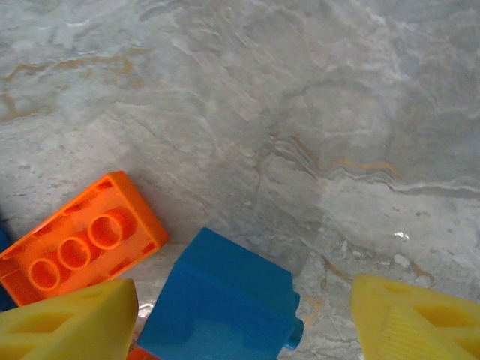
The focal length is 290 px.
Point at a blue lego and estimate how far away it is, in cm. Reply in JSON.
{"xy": [217, 293], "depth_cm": 8.4}
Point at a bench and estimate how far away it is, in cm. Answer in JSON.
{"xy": [301, 112], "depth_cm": 10.2}
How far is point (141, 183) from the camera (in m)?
0.113
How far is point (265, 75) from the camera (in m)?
0.102
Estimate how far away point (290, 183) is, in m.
0.106
